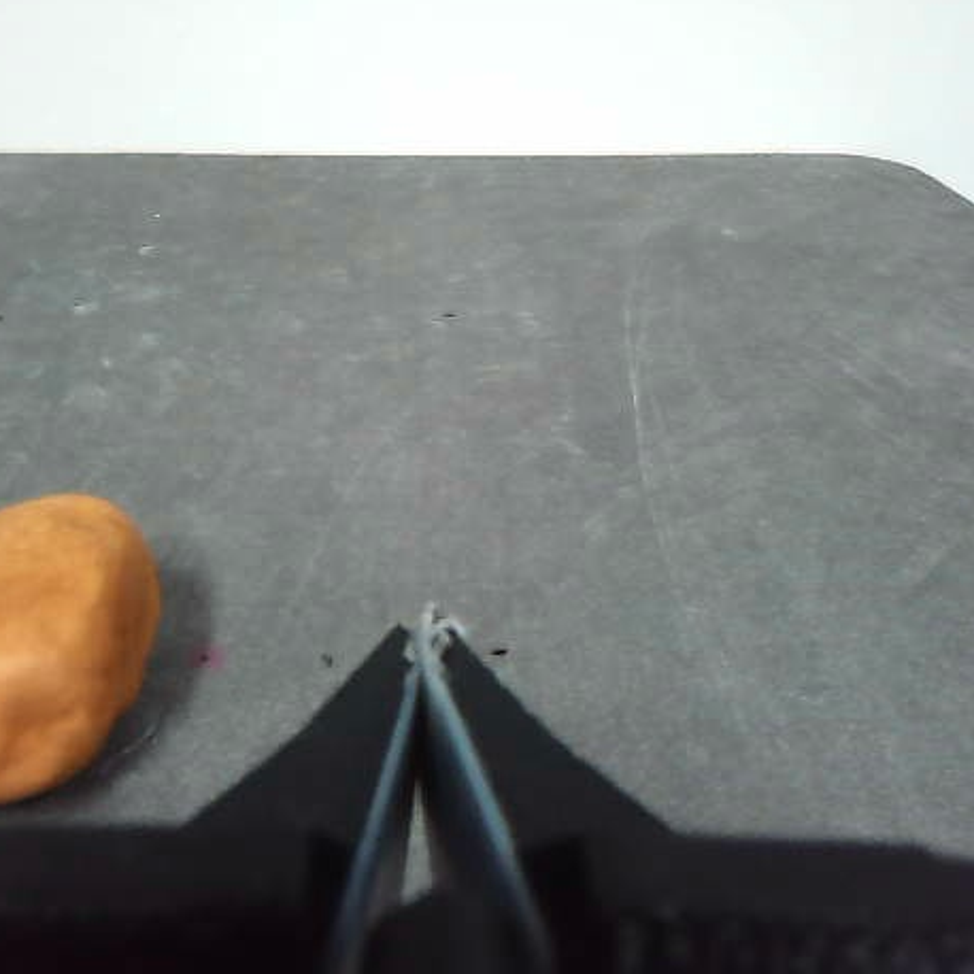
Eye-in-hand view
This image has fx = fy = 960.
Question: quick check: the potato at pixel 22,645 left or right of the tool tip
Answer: Pretty sure it's left.

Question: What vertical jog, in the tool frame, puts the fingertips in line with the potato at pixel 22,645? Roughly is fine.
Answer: Go 5 centimeters down.

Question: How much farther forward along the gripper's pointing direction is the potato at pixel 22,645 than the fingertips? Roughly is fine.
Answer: Estimated 8 centimeters.

